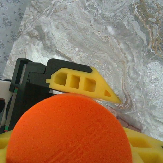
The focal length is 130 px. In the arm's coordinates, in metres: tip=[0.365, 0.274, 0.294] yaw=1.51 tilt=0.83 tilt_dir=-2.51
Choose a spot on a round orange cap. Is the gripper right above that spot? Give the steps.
Round orange cap: pixel (68, 132)
Going straight down, the gripper lands at: (134, 110)
Offset right in the image ≈ 0.029 m, ignoring height (the point only appears left of the landing spot because of the viewpoint)
Offset up in the image ≈ 0.010 m, ignoring height (the point only appears below the landing spot because of the viewpoint)
Image right, in the arm's axes = (cos(yaw), sin(yaw)) = (cos(1.51), sin(1.51)) = (0.061, 0.998)
Image up, in the arm's axes = (-sin(yaw), cos(yaw)) = (-0.998, 0.061)
Move = offset right × image right + offset up × image up = 0.029 × (0.061, 0.998) + 0.010 × (-0.998, 0.061) = (-0.008, 0.030) m
Target = tip + move = (0.365, 0.274) + (-0.008, 0.030) = (0.357, 0.304) m
Distance to move = √((-0.008)² + 0.030²) = 0.031 m
Lined up (within 0.02 m)? 0.031 ≥ 0.02, so no
